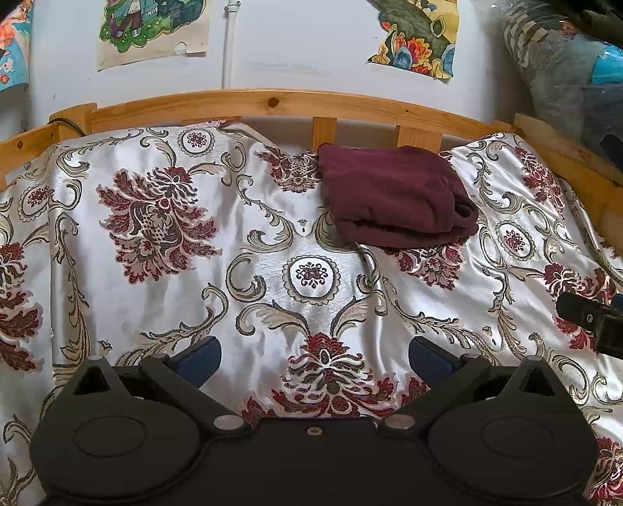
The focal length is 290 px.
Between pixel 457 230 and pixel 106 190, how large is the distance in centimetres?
46.2

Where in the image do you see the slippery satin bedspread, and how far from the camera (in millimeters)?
[156, 304], 250 millimeters

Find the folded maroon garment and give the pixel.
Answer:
(393, 195)

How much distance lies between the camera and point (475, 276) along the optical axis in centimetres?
36.7

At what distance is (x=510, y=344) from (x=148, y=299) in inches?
15.32

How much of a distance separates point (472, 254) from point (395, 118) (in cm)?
34.2

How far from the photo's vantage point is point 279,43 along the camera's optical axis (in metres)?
0.472

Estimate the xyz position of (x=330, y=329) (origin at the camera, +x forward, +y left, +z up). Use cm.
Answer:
(28.1, -1.5, -5.9)

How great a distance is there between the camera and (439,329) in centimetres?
29.5

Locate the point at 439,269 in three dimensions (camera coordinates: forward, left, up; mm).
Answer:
(371, -168, -1)

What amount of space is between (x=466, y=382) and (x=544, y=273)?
16.53 inches

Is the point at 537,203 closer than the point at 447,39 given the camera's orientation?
Yes

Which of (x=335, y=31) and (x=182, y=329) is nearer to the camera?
(x=182, y=329)

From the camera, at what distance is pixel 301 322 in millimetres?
281

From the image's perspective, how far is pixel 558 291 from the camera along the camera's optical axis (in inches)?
12.79

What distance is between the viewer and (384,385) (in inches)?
9.19

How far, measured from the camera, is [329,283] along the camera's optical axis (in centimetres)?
32.0

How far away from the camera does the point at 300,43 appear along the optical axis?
1.576ft

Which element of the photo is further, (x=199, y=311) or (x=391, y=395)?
(x=199, y=311)
